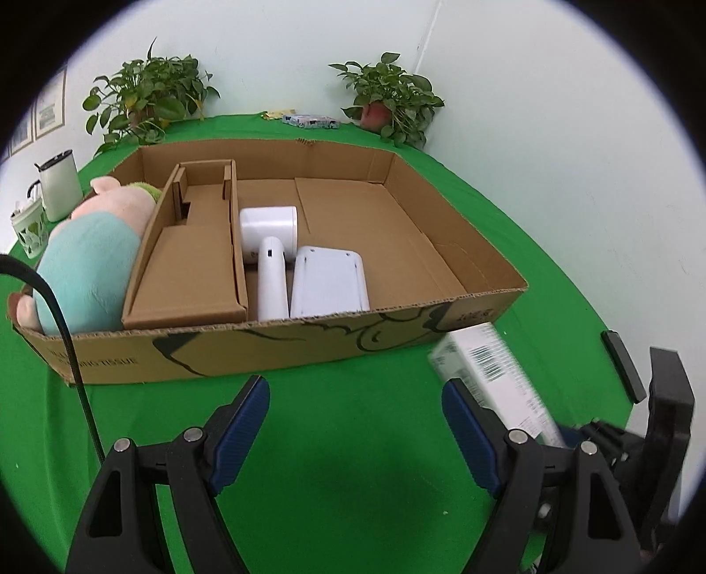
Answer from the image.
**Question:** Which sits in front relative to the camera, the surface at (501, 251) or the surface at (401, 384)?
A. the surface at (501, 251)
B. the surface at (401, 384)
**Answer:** B

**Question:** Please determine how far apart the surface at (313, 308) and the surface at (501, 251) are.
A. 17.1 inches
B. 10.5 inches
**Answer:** A

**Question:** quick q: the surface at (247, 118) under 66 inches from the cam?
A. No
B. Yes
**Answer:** B

